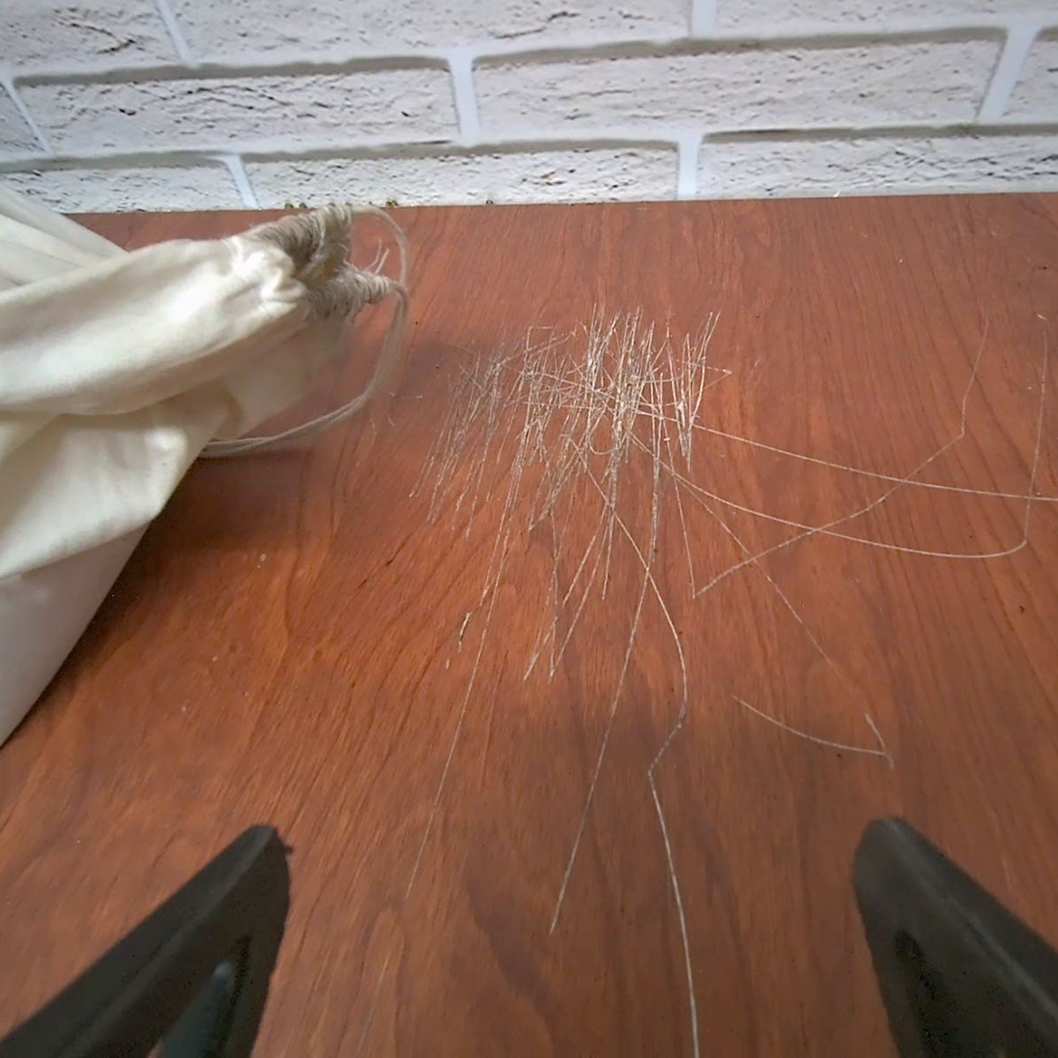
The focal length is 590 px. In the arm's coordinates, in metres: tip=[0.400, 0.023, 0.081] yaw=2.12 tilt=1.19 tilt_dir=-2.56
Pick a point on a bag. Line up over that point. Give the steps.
Bag: pixel (5, 376)
Going straight down, the gripper lands at: (603, 936)
Gap right in the image ≈ -0.126 m
Gap up in the image ≈ 0.084 m
Image right, in the arm's axes = (cos(yaw), sin(yaw)) = (cos(2.12), sin(2.12)) = (-0.522, 0.853)
Image up, in the arm's axes = (-sin(yaw), cos(yaw)) = (-0.853, -0.522)
Move = gap right · image right + gap up · image up = -0.126 · (-0.522, 0.853) + 0.084 · (-0.853, -0.522) = (-0.006, -0.151) m
Target = tip + move = (0.400, 0.023) + (-0.006, -0.151) = (0.394, -0.128) m
Distance to move = √((-0.006)² + (-0.151)²) = 0.151 m
Lined up before moving (within 0.02 m)? 0.151 ≥ 0.02, so no
